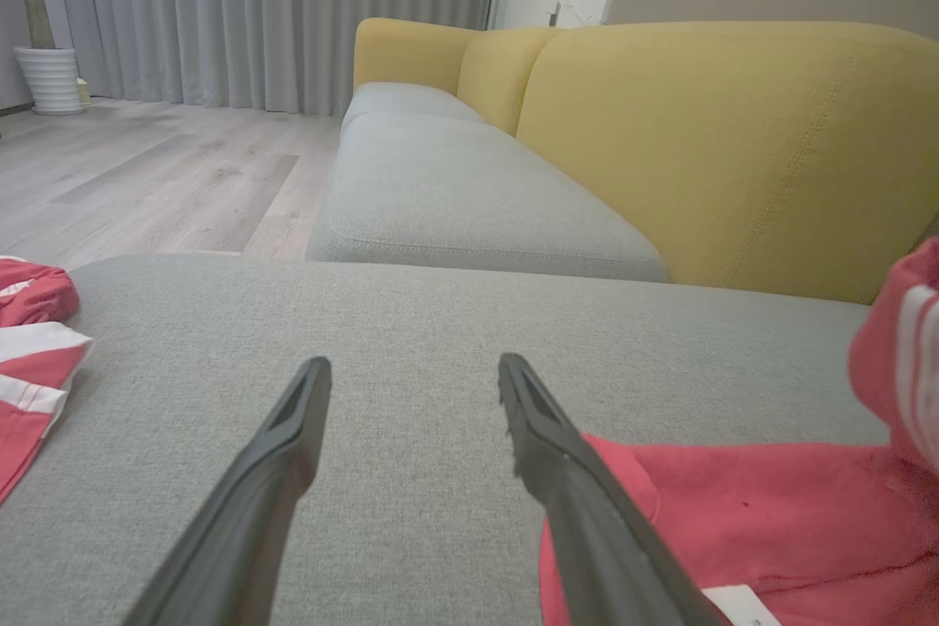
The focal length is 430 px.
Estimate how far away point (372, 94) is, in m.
1.93
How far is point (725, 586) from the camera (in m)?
0.18
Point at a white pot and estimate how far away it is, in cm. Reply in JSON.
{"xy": [52, 78], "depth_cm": 247.3}
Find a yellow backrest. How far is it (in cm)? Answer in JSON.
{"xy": [726, 130], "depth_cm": 61.8}
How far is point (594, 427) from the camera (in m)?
0.26
